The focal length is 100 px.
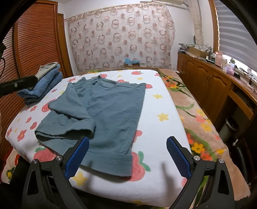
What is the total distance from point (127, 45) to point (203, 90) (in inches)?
60.14

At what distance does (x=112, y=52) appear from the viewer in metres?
1.765

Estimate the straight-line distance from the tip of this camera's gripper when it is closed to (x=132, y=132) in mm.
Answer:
44

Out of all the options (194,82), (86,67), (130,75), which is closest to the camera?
(130,75)

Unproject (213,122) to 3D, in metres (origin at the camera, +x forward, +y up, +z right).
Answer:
(0.878, -0.121, 1.031)

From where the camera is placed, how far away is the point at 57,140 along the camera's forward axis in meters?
0.158

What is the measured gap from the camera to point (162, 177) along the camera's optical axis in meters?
0.109

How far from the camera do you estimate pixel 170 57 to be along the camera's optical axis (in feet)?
5.462

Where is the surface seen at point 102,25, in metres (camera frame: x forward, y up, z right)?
(1.403, 1.663, -0.465)

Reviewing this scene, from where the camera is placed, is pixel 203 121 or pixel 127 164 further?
pixel 203 121

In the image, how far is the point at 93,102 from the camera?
0.258 meters

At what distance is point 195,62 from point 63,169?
5.451ft

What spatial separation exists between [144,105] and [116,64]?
1938mm

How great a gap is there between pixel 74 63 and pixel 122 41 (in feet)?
3.852

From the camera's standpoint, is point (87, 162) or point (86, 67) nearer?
point (87, 162)

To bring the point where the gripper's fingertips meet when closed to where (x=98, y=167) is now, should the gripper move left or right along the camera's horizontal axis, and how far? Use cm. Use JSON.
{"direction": "left", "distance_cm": 3.9}

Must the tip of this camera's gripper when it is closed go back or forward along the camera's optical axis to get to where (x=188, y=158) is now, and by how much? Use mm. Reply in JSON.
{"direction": "back", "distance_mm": 63}

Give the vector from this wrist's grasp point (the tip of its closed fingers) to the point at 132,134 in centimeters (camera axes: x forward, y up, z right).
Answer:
(4.0, -0.2, 0.9)

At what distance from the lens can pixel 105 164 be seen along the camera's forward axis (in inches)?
4.90

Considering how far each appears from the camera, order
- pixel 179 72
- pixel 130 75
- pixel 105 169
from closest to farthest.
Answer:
pixel 105 169, pixel 130 75, pixel 179 72

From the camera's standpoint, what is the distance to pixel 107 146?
0.153 m

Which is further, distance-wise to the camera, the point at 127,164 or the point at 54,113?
the point at 54,113

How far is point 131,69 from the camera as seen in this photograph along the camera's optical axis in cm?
126.4

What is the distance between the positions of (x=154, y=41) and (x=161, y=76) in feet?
3.518

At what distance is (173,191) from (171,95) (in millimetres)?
727

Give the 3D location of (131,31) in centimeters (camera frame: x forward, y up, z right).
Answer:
(146.9, 150.1, 10.6)

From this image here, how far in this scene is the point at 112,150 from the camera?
0.478 ft
